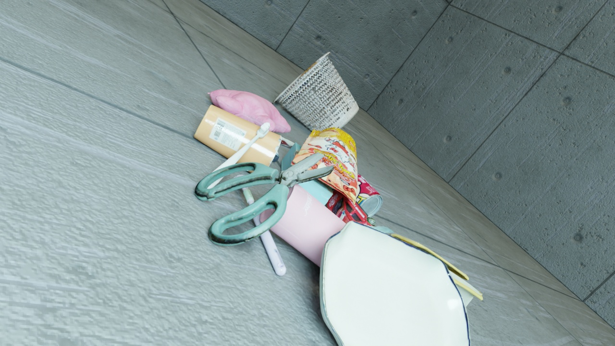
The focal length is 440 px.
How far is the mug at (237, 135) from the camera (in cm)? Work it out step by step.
Endpoints: (200, 121), (276, 155)
Actual span ≈ 13.2 cm
Span in pixels = sqrt((276 - 200)^2 + (155 - 121)^2) = 83 px
Depth = focal length * actual span / span in pixels = 440 * 13.2 / 83 = 70.0 cm
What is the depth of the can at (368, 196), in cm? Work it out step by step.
Endpoints: (357, 176), (381, 206)
Actual span ≈ 7.9 cm
Span in pixels = sqrt((381 - 357)^2 + (206 - 176)^2) = 38 px
Depth = focal length * actual span / span in pixels = 440 * 7.9 / 38 = 91.5 cm
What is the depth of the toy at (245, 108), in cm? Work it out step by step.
Endpoints: (209, 92), (291, 128)
Actual span ≈ 18.3 cm
Span in pixels = sqrt((291 - 209)^2 + (128 - 92)^2) = 90 px
Depth = focal length * actual span / span in pixels = 440 * 18.3 / 90 = 89.5 cm
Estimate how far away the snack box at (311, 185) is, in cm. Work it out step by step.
Endpoints: (285, 154), (333, 194)
Actual span ≈ 11.3 cm
Span in pixels = sqrt((333 - 285)^2 + (194 - 154)^2) = 62 px
Depth = focal length * actual span / span in pixels = 440 * 11.3 / 62 = 80.2 cm
